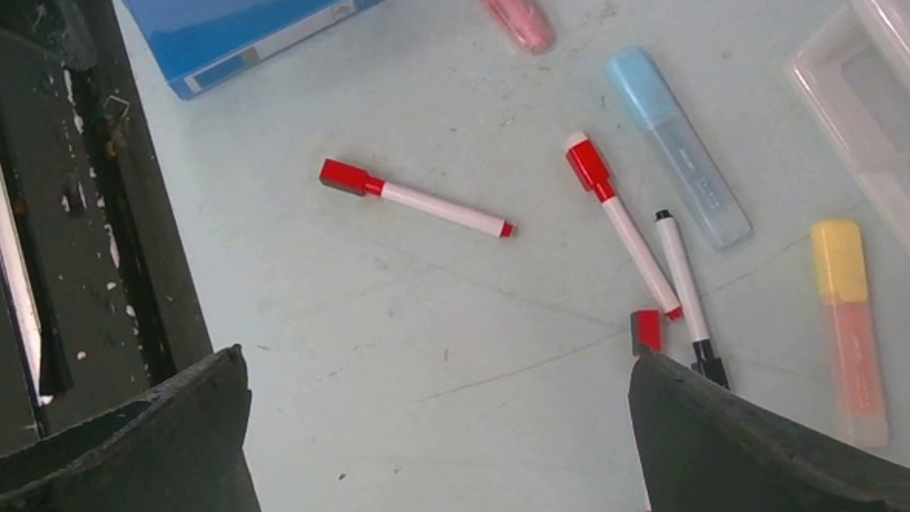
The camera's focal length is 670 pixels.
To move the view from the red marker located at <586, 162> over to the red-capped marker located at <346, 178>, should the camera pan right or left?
left

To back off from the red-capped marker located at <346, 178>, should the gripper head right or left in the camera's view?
right

